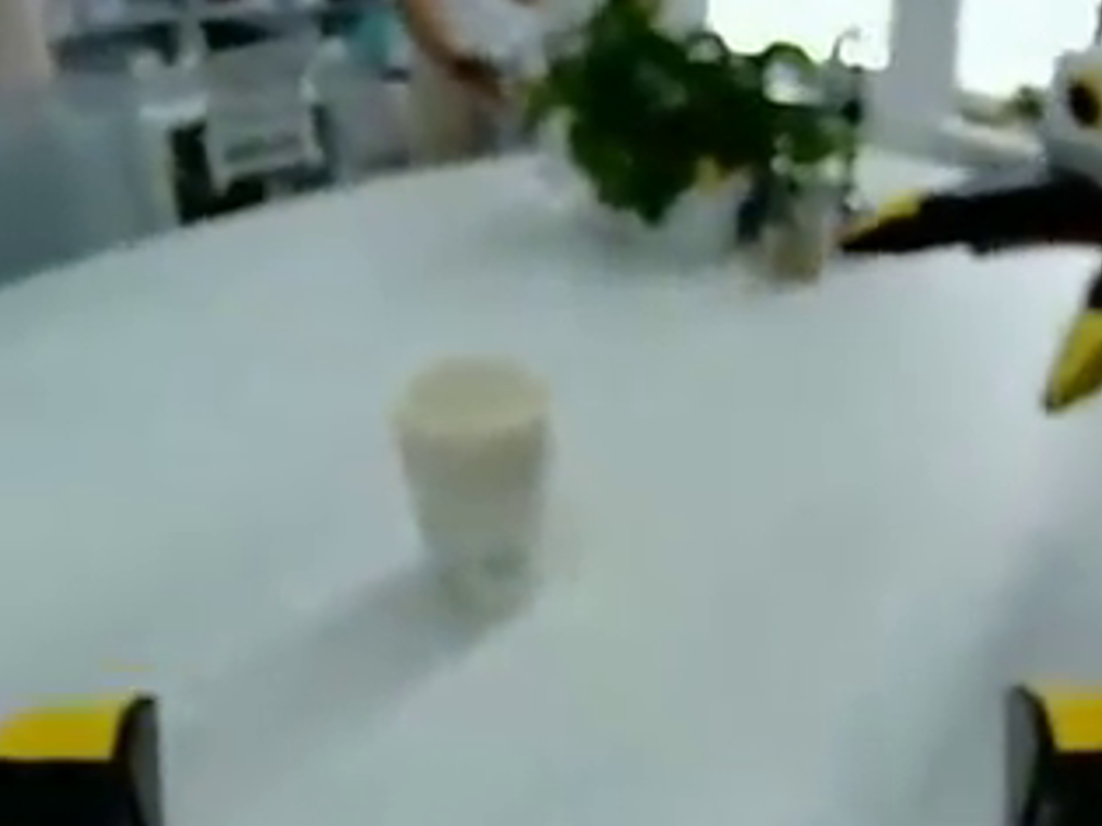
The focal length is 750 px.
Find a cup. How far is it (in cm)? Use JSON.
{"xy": [474, 414], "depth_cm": 32.4}
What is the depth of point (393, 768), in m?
0.28
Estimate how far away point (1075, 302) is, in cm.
85.4
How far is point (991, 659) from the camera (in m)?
0.33
